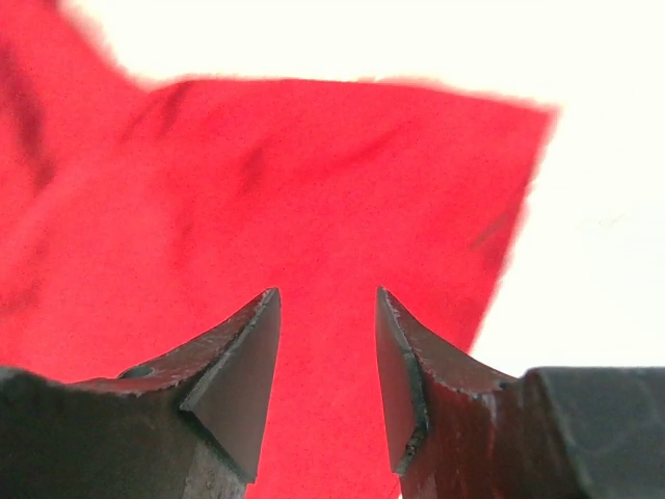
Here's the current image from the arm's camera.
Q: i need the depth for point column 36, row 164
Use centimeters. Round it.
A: 27 centimeters
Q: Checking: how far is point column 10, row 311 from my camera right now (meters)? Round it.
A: 0.31 meters
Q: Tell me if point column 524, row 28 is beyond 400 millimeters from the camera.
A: no
